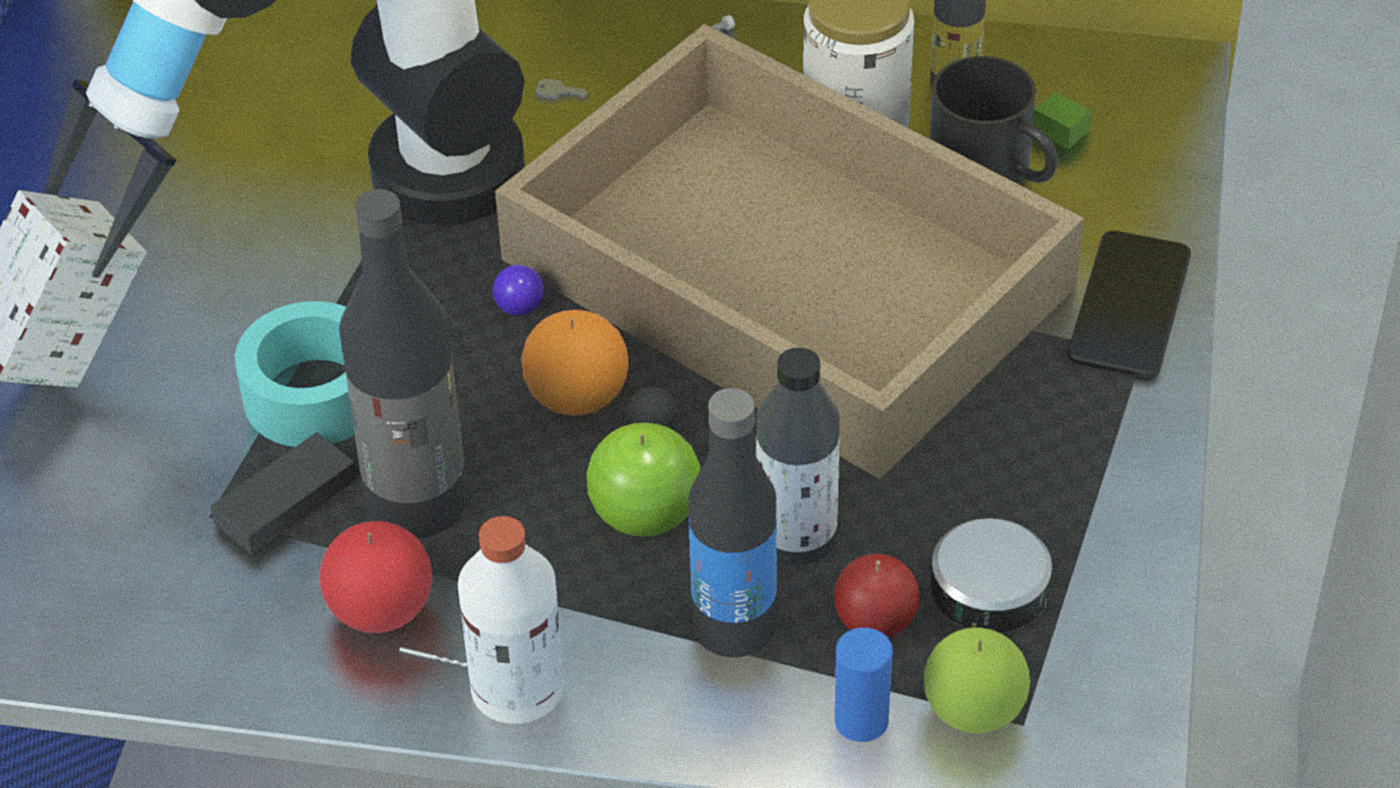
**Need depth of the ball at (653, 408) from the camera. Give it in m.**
approximately 2.16 metres

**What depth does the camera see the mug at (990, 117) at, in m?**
approximately 2.41 metres

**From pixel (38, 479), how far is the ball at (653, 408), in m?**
approximately 0.47 metres

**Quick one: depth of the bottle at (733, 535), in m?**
approximately 1.94 metres

